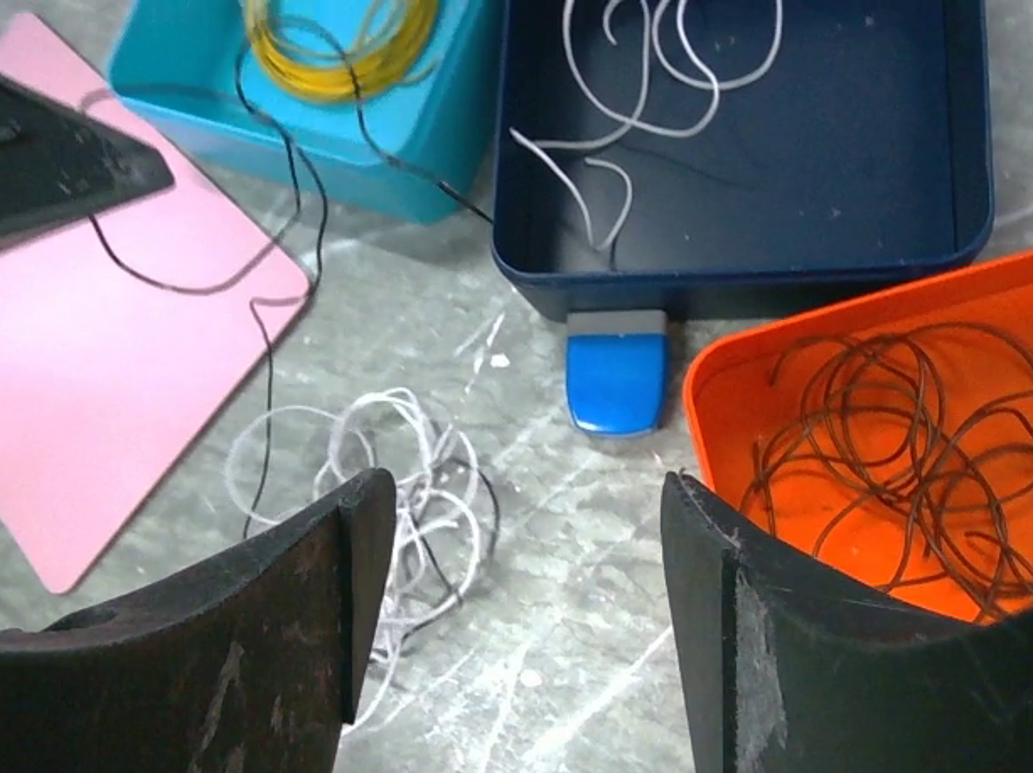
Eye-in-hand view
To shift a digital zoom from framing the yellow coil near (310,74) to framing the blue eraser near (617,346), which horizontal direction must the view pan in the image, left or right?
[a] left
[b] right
[b]
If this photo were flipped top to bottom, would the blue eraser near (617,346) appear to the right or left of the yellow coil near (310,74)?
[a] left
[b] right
[b]
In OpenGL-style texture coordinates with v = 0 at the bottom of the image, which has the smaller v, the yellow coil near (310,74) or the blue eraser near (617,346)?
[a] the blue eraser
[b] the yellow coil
[a]
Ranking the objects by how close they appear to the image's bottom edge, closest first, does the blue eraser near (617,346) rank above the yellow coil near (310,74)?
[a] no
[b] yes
[b]
